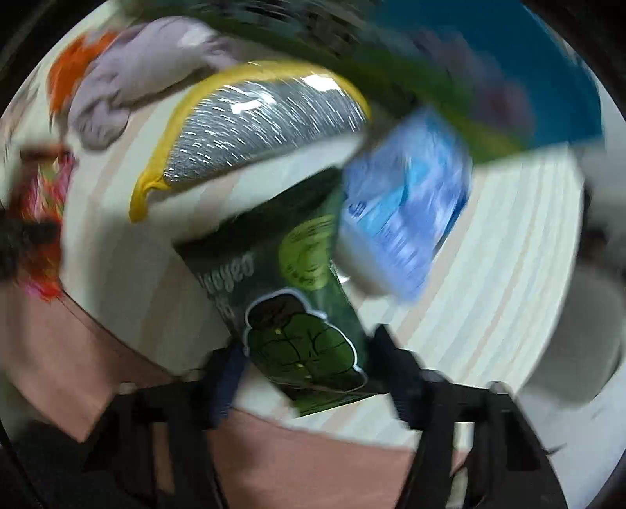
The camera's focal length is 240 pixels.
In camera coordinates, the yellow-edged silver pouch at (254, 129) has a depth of ninety-four millimetres.
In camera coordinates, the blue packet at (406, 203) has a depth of one hundred six millimetres.
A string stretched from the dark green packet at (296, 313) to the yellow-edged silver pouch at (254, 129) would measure eighty-one millimetres.
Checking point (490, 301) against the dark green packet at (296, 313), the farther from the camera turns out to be point (490, 301).
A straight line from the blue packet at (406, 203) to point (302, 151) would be sixty-five millimetres long.
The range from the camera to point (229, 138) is ninety-three millimetres.
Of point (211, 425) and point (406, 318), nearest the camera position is point (211, 425).
